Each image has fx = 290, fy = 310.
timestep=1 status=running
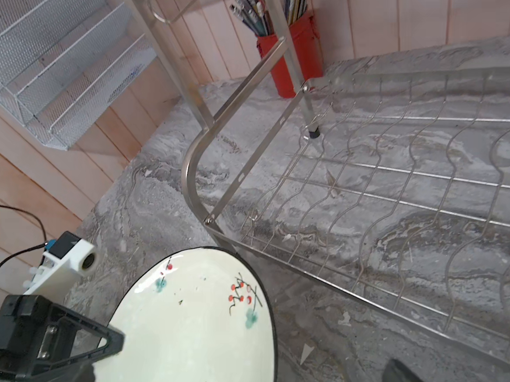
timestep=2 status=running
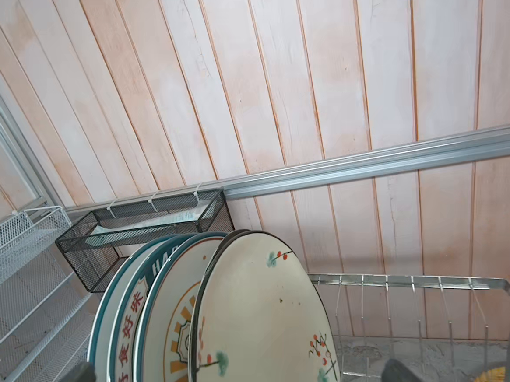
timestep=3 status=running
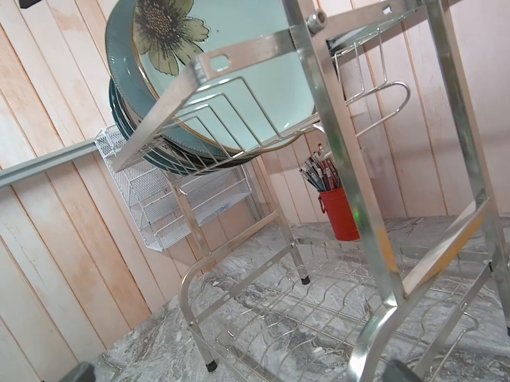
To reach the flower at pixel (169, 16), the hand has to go left.
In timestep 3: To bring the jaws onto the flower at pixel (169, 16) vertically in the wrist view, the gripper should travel 11.6 cm up.
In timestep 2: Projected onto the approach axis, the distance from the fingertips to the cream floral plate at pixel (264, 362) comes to 10.0 cm.
